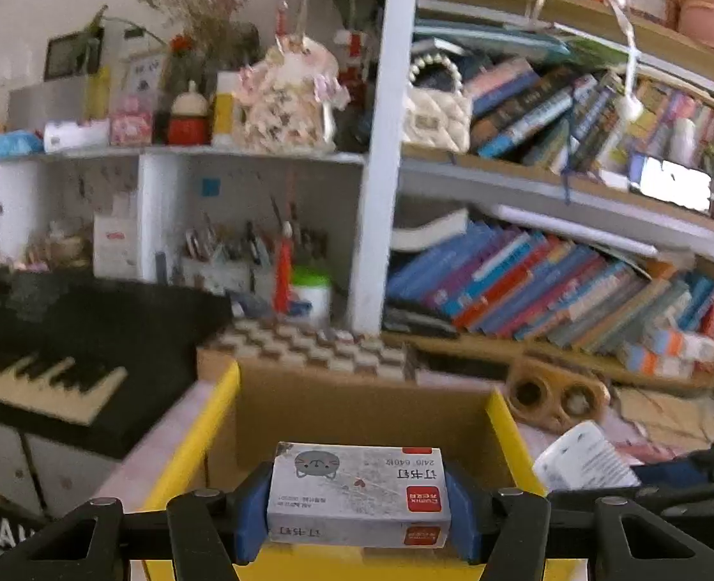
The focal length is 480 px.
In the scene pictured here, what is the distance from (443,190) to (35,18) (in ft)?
3.843

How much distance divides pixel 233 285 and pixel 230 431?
1.682 ft

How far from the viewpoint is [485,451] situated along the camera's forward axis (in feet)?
1.305

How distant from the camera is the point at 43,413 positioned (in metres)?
0.458

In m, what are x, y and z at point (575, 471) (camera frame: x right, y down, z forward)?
(0.084, 0.067, 0.158)

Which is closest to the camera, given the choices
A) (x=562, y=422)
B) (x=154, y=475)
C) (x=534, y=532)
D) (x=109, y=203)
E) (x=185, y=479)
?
(x=534, y=532)

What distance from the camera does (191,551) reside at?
69 millimetres

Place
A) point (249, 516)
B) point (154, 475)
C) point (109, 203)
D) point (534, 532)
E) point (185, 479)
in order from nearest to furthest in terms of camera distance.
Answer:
point (534, 532) → point (249, 516) → point (185, 479) → point (154, 475) → point (109, 203)

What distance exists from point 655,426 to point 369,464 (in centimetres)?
65.7

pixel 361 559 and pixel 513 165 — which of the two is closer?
pixel 361 559

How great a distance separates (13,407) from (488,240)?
729 mm

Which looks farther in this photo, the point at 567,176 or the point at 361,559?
the point at 567,176

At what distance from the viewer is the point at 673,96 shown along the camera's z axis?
2.115 feet

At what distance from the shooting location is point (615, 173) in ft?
2.152

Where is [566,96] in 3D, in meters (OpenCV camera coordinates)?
(0.316, -0.308, 0.641)

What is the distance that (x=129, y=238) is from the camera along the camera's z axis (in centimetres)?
81.6

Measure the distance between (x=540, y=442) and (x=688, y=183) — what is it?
1.609ft

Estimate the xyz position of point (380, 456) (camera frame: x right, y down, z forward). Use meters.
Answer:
(0.007, 0.048, 0.133)

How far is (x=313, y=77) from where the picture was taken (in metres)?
0.622

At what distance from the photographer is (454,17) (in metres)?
0.638

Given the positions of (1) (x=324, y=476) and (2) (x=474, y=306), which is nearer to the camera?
(1) (x=324, y=476)

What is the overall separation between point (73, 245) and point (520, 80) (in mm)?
899

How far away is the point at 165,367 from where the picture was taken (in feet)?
1.866
